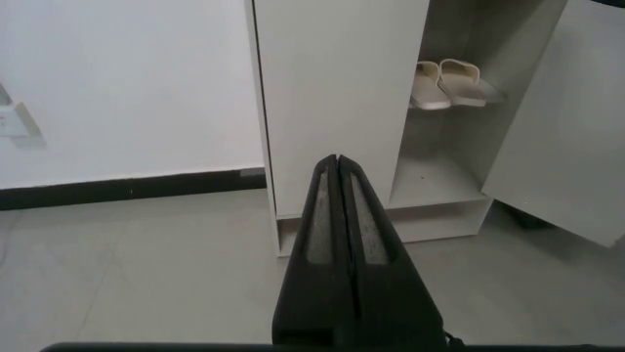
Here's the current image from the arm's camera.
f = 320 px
The straight-line distance between the surface at x=145, y=122 and the surface at x=227, y=301 is 16.7 inches.
From the viewpoint of this photo, the surface at x=81, y=130 is 27.4 inches away.
Between the surface at x=260, y=58 and the surface at x=81, y=130, the distance is 21.0 inches.
